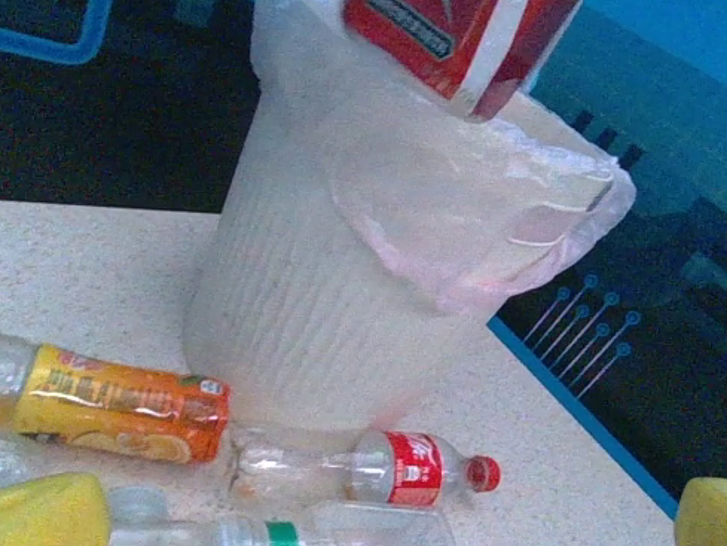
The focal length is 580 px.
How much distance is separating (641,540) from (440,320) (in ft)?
1.259

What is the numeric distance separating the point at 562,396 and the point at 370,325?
19.08 inches

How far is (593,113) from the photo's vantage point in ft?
2.515

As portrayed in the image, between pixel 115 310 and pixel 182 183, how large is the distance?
20.1cm

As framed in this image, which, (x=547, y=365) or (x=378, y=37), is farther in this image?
(x=547, y=365)

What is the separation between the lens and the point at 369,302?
389 millimetres

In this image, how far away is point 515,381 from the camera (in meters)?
0.724

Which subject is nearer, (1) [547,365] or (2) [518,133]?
(2) [518,133]

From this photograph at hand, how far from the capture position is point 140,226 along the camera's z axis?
24.30 inches

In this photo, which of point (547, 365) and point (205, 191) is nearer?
point (205, 191)

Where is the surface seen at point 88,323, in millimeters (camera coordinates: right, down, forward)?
(-225, 42, 477)

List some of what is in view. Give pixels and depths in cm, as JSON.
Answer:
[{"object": "orange-labelled bottle", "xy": [115, 406], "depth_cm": 36.1}]

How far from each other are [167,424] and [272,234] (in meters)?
0.141

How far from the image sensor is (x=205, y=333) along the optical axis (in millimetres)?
466

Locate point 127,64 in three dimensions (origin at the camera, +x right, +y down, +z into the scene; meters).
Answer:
(-0.215, -0.189, 0.538)

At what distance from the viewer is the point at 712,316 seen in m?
0.666

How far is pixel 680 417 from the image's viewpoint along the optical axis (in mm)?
691

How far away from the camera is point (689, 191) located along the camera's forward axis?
0.685 m
